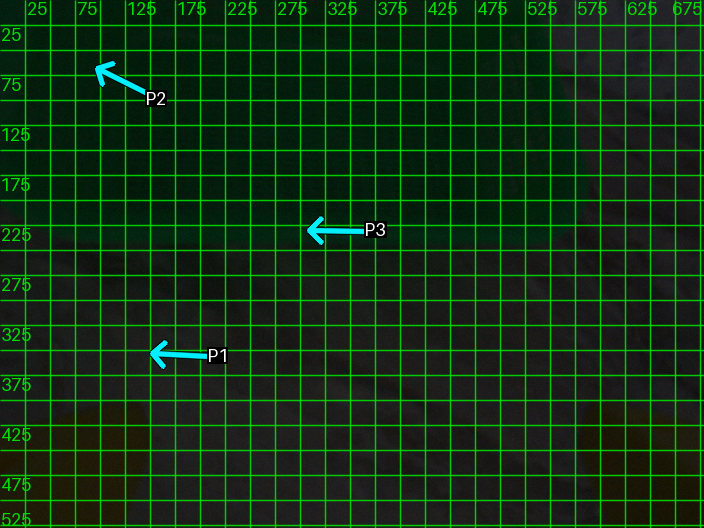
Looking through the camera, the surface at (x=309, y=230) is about 24.0 centimeters away.
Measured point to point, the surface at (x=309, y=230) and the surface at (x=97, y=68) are 22.8 centimeters apart.
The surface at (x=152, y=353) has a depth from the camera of 29.2 centimeters.
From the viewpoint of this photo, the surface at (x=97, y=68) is 32.1 centimeters away.
